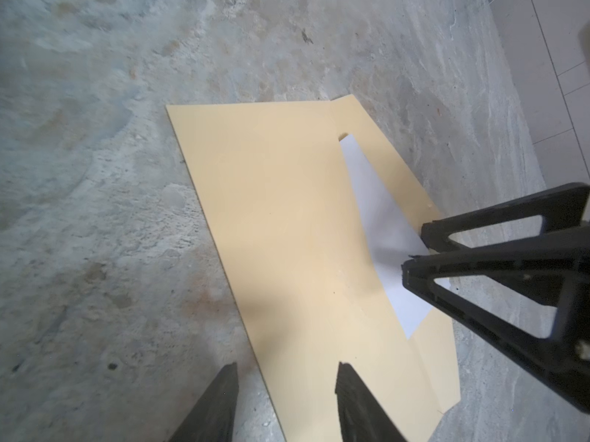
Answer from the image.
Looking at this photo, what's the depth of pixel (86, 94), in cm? Depth: 9.9 cm.
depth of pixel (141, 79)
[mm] That's 112 mm.
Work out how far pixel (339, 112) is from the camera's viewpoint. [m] 0.183 m, roughly.
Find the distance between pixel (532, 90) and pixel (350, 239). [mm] About 619 mm apart.
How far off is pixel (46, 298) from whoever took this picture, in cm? Close to 7.8 cm.
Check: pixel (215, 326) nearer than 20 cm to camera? Yes.
